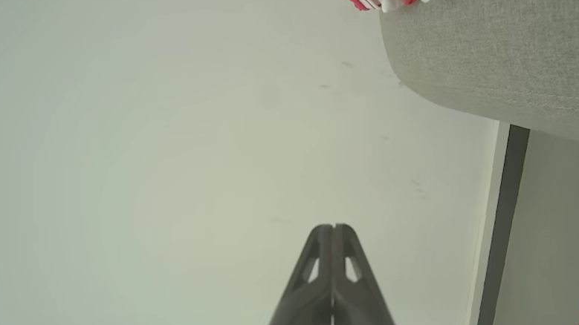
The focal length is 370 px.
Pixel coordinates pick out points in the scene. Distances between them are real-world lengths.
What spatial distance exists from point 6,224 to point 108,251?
0.539 feet

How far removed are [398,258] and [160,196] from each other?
0.462 m

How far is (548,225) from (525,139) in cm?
16.2

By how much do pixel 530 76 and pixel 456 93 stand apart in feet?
0.391

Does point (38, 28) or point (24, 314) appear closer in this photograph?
point (38, 28)

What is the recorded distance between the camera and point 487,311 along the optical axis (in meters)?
0.710

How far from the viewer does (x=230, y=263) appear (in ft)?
2.280

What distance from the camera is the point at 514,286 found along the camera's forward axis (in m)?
0.643

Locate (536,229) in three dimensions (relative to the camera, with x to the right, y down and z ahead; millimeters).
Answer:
(456, 118, 591)

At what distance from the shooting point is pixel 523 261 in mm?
620

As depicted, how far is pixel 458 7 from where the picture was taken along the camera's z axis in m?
0.236

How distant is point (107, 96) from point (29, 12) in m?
0.138

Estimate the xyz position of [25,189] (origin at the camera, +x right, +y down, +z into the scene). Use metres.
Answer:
(-0.429, 0.047, 0.646)

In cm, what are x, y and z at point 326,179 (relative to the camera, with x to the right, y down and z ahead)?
(6.7, 3.1, 64.8)

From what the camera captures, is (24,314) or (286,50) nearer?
(286,50)

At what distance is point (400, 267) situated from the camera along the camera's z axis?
2.275 ft

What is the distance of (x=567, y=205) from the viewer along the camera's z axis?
20.48 inches

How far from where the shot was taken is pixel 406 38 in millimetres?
346

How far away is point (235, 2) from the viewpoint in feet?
1.898

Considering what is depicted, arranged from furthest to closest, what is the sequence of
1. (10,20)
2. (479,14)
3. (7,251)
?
(7,251), (10,20), (479,14)

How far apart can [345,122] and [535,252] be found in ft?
1.410

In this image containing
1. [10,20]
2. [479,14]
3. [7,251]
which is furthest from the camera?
[7,251]
